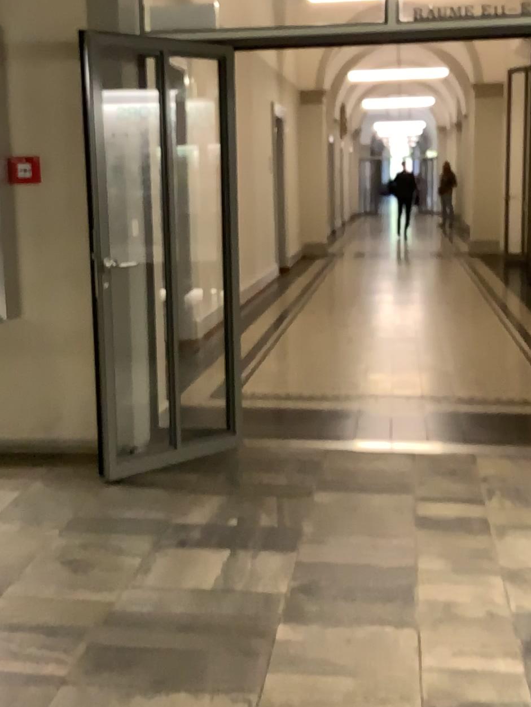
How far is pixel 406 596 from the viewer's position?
320 centimetres

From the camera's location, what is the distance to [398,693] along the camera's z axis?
103 inches

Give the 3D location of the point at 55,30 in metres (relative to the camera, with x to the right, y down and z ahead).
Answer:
(-1.06, -1.63, 4.47)

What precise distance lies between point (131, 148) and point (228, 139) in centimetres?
62

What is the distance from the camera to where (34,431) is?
4.90 metres

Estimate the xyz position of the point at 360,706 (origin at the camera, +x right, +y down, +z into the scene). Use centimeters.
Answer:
(26, 97, 256)

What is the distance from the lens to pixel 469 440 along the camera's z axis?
4.74 metres

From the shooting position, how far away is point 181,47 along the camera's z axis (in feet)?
14.1

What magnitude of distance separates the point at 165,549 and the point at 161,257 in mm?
1458

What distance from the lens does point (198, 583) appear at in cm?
333

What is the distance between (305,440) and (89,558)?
1569 millimetres

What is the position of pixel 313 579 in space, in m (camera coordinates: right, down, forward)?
(0.17, 0.82, 3.34)

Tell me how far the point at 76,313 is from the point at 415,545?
2173 mm

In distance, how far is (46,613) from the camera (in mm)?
3133

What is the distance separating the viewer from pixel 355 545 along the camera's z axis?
3.61m

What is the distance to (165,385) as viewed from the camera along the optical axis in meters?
4.58
